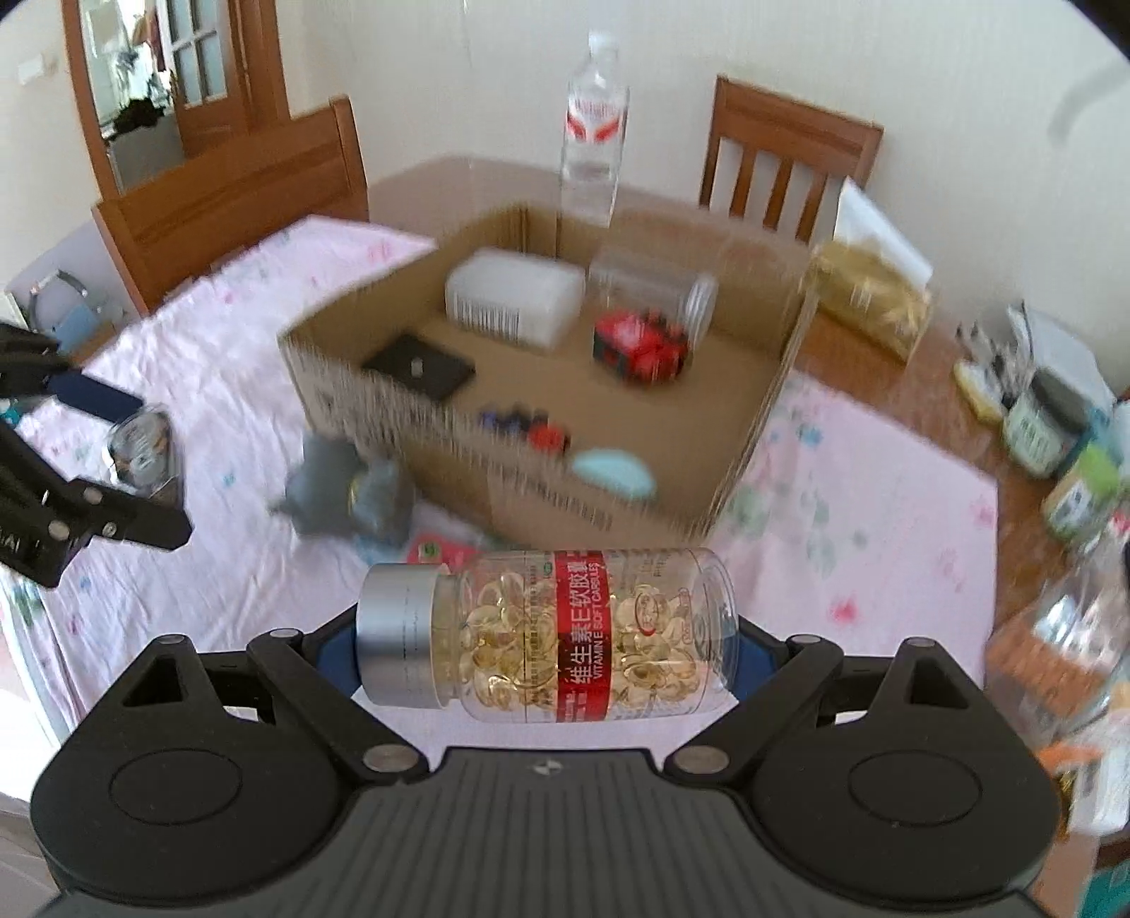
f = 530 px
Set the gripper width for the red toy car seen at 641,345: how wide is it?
~62 millimeters
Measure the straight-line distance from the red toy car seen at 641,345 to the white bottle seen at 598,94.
~306 millimeters
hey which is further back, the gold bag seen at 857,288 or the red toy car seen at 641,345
the gold bag
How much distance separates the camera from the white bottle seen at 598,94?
~407 millimeters
